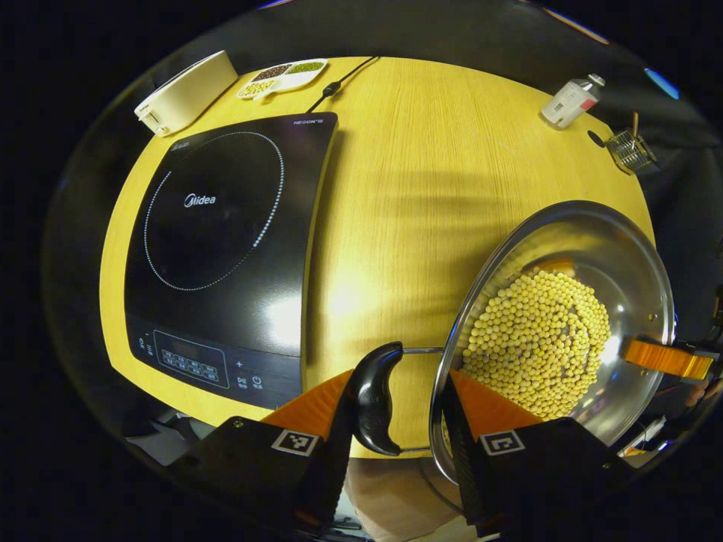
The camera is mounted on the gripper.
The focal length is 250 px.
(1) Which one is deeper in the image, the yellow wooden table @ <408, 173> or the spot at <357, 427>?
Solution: That's the yellow wooden table @ <408, 173>.
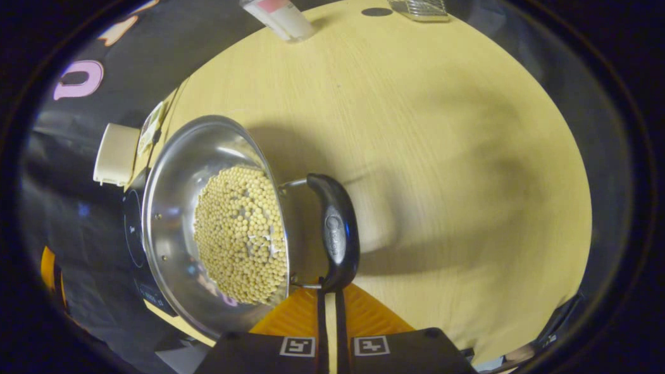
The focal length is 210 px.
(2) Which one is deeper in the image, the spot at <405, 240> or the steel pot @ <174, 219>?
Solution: That's the steel pot @ <174, 219>.
